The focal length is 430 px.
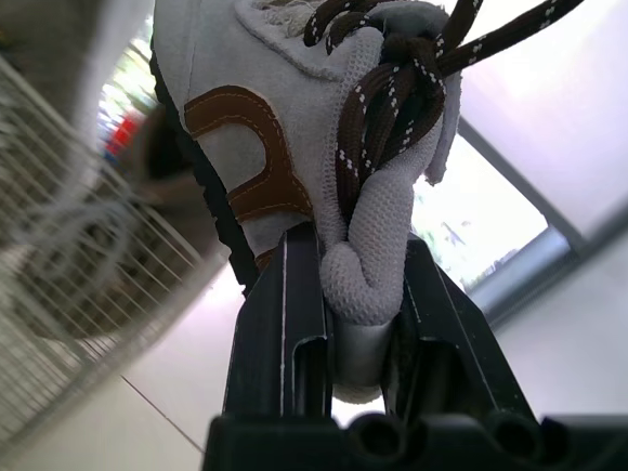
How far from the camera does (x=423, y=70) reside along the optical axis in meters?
0.075

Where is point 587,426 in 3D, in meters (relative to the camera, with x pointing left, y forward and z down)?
(-0.034, 0.052, 0.024)

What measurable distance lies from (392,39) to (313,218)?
0.121 feet

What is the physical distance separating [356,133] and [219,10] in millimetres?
73

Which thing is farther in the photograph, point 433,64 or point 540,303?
point 540,303

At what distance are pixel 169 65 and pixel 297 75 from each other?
5.9 cm

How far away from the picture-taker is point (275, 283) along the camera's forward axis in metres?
0.069

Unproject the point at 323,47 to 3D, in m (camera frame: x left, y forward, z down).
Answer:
(-0.002, 0.090, -0.041)

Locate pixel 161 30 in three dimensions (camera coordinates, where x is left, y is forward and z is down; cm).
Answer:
(5.0, 13.6, -6.8)

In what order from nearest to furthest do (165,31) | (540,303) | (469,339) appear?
(469,339)
(165,31)
(540,303)

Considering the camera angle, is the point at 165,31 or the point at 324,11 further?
the point at 165,31

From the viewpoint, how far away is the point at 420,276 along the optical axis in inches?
2.85

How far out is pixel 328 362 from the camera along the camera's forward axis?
64 mm

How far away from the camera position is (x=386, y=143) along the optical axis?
0.254ft

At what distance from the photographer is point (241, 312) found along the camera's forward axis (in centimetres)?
6.7

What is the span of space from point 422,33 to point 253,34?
0.142 feet

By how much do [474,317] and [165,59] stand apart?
4.67 inches

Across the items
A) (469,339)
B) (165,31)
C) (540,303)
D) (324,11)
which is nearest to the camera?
(469,339)

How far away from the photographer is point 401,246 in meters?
0.070

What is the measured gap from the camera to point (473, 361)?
2.41 inches

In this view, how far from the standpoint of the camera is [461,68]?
7.7 centimetres

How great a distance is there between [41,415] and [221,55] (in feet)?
1.039

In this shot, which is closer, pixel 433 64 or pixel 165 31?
pixel 433 64
